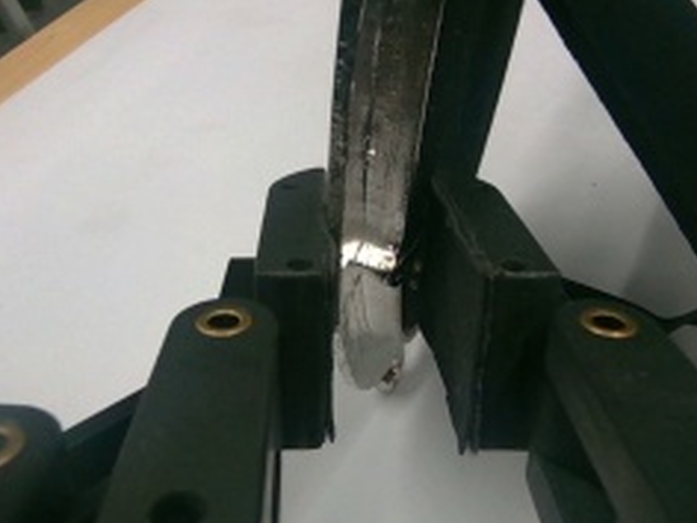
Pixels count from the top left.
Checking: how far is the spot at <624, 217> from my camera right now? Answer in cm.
21.6 centimeters.
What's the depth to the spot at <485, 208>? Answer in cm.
9.5 centimeters.
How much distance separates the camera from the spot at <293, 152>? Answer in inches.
11.0 inches.
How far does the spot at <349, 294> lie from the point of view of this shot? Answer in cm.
10.1 centimeters.
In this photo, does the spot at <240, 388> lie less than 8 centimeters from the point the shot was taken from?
Yes.
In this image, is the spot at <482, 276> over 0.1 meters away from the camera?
No.
